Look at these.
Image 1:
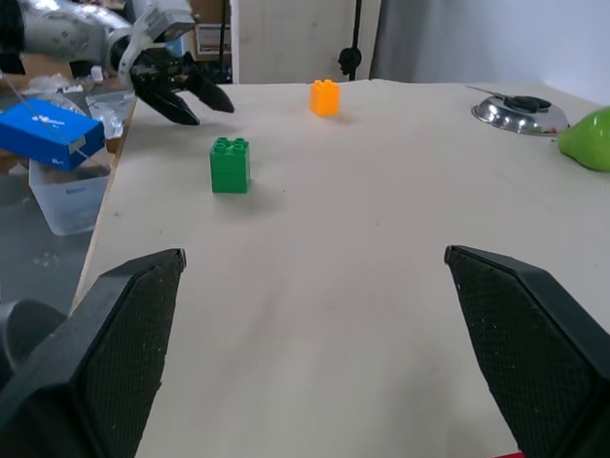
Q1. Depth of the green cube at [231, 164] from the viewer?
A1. The camera depth at the green cube at [231, 164] is 0.332 metres.

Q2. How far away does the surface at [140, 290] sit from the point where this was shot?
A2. The distance between the camera and the surface at [140, 290] comes out to 0.073 metres.

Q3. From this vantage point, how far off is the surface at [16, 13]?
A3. The camera depth at the surface at [16, 13] is 0.376 metres.

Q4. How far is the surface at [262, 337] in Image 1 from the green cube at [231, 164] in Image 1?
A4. The distance of the surface at [262, 337] in Image 1 from the green cube at [231, 164] in Image 1 is about 0.167 metres.

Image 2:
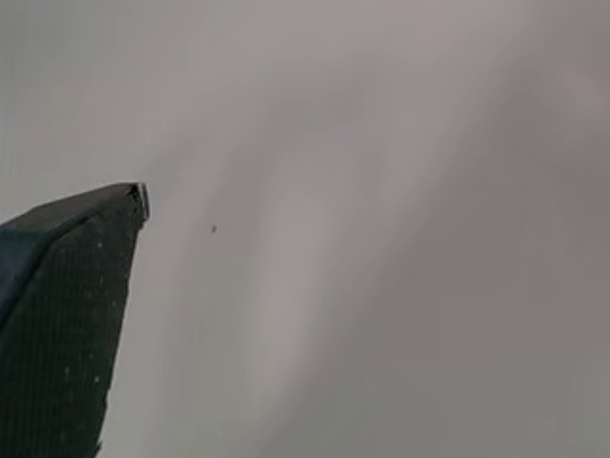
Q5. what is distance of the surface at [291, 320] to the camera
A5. The depth of the surface at [291, 320] is 0.163 metres.

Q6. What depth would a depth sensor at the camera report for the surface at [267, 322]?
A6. The surface at [267, 322] is at a depth of 0.163 metres.

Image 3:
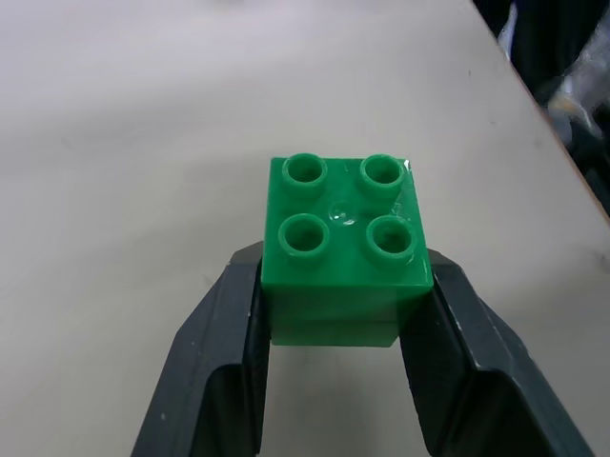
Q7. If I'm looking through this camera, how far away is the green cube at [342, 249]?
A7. Measured from the camera, the green cube at [342, 249] is 0.072 metres away.

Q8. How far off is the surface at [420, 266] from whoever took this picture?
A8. The camera sees the surface at [420, 266] at a depth of 0.071 metres.

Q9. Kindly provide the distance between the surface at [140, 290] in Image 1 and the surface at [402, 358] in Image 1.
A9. Measured point to point, the surface at [140, 290] in Image 1 and the surface at [402, 358] in Image 1 are 0.175 metres apart.

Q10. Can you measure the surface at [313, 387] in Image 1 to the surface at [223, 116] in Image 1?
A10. The distance from the surface at [313, 387] in Image 1 to the surface at [223, 116] in Image 1 is 0.410 metres.

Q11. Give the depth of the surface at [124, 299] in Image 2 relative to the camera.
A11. The surface at [124, 299] in Image 2 has a depth from the camera of 0.100 metres.

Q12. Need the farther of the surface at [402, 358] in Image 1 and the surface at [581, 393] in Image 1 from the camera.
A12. Of the pair the surface at [402, 358] in Image 1 and the surface at [581, 393] in Image 1, the one farther out is the surface at [402, 358] in Image 1.

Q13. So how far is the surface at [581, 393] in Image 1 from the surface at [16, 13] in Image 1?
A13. The surface at [581, 393] in Image 1 and the surface at [16, 13] in Image 1 are 0.516 metres apart.

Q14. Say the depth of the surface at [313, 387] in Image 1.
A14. Measured from the camera, the surface at [313, 387] in Image 1 is 0.196 metres away.

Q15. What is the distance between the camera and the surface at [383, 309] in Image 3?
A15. The range from the camera to the surface at [383, 309] in Image 3 is 0.076 metres.

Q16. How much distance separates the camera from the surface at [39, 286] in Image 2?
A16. The range from the camera to the surface at [39, 286] in Image 2 is 0.073 metres.

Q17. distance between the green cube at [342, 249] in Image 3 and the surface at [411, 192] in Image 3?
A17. From the green cube at [342, 249] in Image 3 to the surface at [411, 192] in Image 3 it is 0.020 metres.

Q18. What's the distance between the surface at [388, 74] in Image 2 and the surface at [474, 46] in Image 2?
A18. The surface at [474, 46] in Image 2 lies at a distance from the surface at [388, 74] in Image 2 of about 0.026 metres.

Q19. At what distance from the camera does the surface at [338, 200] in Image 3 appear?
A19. From the lens, the surface at [338, 200] in Image 3 is about 0.077 metres away.

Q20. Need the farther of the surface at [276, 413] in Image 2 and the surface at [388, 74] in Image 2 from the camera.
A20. Between the surface at [388, 74] in Image 2 and the surface at [276, 413] in Image 2, the one that lies farther from the camera is the surface at [388, 74] in Image 2.

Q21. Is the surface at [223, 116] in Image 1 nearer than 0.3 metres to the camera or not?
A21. No

